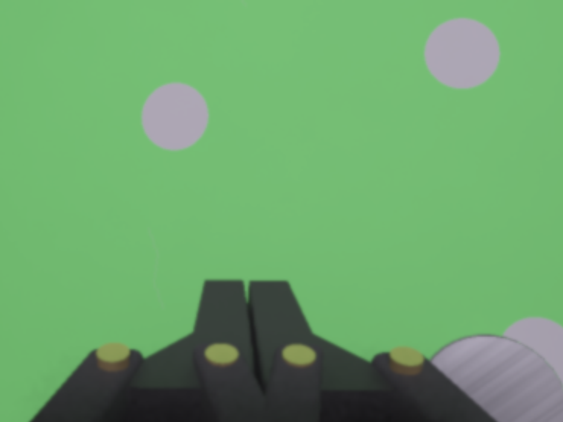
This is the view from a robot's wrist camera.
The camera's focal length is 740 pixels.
Question: I need to line up with the coin. How far sideways in m? Count right as positive.
Answer: 0.046

Question: Point (407, 22): nearer than 0.15 meters to the end effector's fingertips? Write 1 for yes and 0 for no.
Answer: 1

Question: Depth to the coin, please. (in m)
Answer: 0.128

